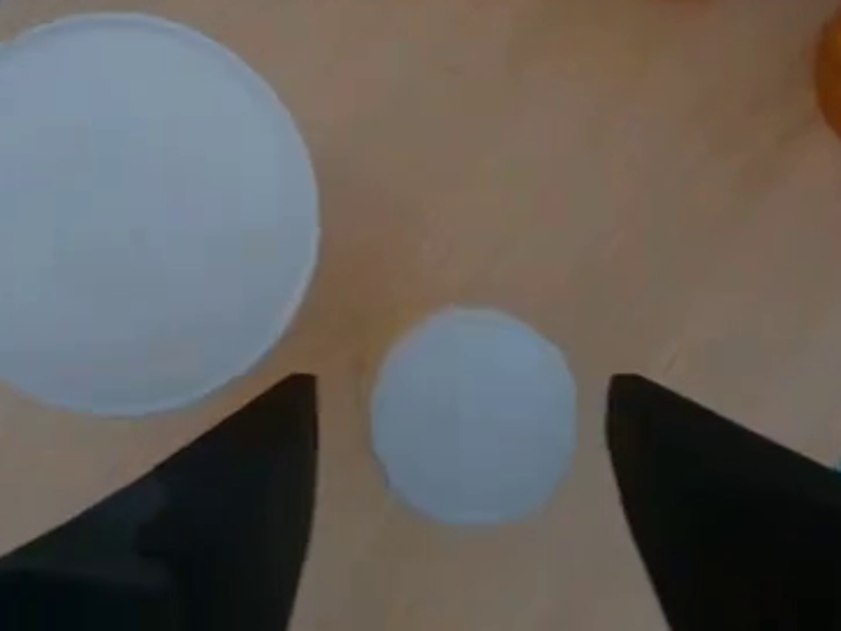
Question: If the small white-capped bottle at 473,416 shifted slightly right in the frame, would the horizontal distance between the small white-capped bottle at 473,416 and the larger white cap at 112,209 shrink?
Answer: No.

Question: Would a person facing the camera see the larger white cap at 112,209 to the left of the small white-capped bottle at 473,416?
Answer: No.

